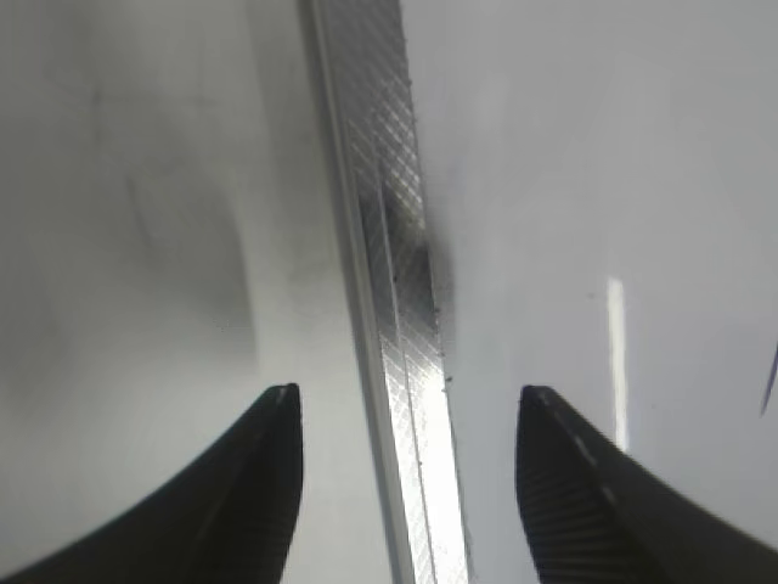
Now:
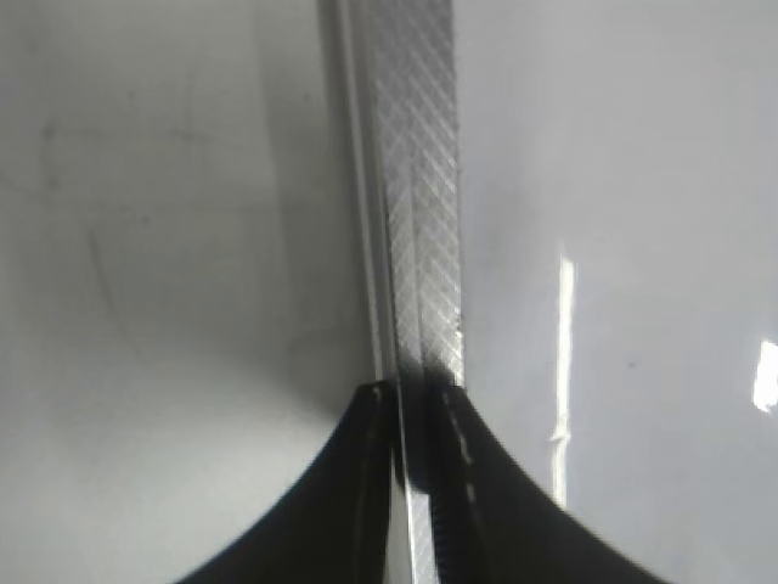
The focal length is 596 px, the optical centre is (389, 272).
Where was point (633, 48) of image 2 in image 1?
[570, 31]
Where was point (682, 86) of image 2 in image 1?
[617, 62]
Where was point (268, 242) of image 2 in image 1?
[274, 191]
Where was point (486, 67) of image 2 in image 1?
[444, 49]
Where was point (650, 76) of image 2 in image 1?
[588, 53]
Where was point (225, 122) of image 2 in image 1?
[239, 95]
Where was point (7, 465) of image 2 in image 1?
[75, 366]
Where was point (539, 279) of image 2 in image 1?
[504, 227]
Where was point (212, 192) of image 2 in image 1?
[230, 150]
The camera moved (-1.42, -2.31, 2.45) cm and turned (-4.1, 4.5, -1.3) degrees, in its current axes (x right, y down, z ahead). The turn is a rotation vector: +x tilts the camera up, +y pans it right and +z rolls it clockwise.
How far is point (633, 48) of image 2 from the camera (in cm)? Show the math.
Match in image 1: (570, 31)
Lens distortion: small
With the camera's turn undone = (570, 31) rotated by (4.1, -4.5, 1.3) degrees = (531, -11)
Parallax in x = 531 − 633 = -102 px
Pixels from centre = 531 − 389 = 142 px
Depth = (focal length × move right − pixels from centre × move ahead) ÷ parallax = (596 × (-1.42) − 142 × 2.45) ÷ (-102) = (-846.32 − 347.9) ÷ (-102) = -1194.22 ÷ (-102) = 11.7 cm
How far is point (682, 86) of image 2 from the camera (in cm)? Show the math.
Match in image 1: (617, 62)
Lens distortion: small
With the camera's turn undone = (617, 62) rotated by (4.1, -4.5, 1.3) degrees = (575, 24)
Parallax in x = 575 − 682 = -107 px
Pixels from centre = 575 − 389 = 186 px
Depth = (focal length × move right − pixels from centre × move ahead) ÷ parallax = (596 × (-1.42) − 186 × 2.45) ÷ (-107) = (-846.32 − 455.7) ÷ (-107) = -1302.02 ÷ (-107) = 12.2 cm
